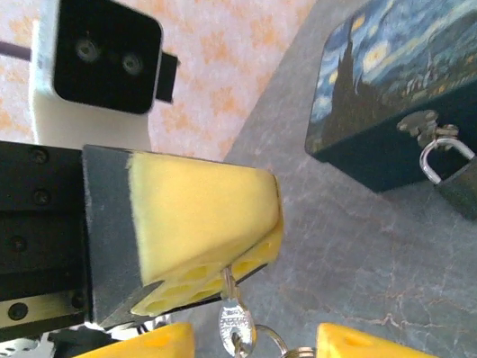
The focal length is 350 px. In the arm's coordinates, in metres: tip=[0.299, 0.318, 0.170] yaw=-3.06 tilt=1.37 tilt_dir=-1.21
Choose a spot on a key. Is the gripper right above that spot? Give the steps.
Key: pixel (235, 320)
Going straight down, the gripper lands at: (257, 339)
Gap right in the picture ≈ -0.004 m
Gap up in the picture ≈ 0.006 m
Picture right, in the arm's axes = (cos(yaw), sin(yaw)) = (cos(-3.06), sin(-3.06)) = (-0.997, -0.082)
Picture up, in the arm's axes = (-sin(yaw), cos(yaw)) = (0.082, -0.997)
Move = gap right × picture right + gap up × picture up = -0.004 × (-0.997, -0.082) + 0.006 × (0.082, -0.997) = (0.004, -0.006) m
Target = tip + move = (0.299, 0.318) + (0.004, -0.006) = (0.303, 0.312) m
Distance to move = √(0.004² + (-0.006)²) = 0.007 m
Lined up (within 0.02 m)? 0.007 < 0.02, so yes
